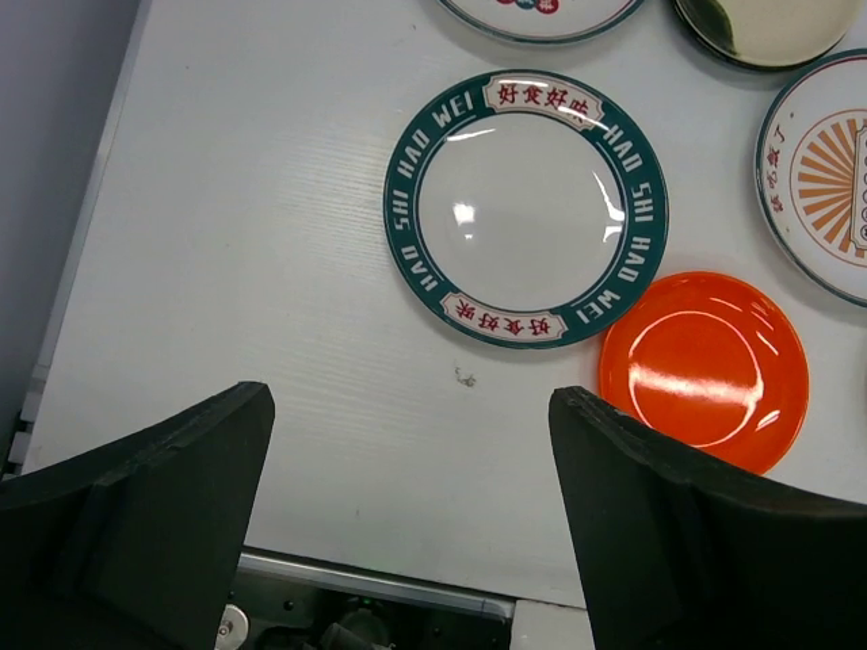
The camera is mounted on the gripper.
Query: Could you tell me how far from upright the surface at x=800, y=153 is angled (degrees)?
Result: 88
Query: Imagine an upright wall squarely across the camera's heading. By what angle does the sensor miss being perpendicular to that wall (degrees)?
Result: 6
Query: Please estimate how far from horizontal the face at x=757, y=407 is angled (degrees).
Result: 7
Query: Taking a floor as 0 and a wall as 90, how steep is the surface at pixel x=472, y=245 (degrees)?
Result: 1
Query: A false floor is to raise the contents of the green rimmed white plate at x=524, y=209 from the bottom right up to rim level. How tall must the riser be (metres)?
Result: 0.018
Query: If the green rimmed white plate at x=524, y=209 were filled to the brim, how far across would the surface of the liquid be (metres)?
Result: 0.187
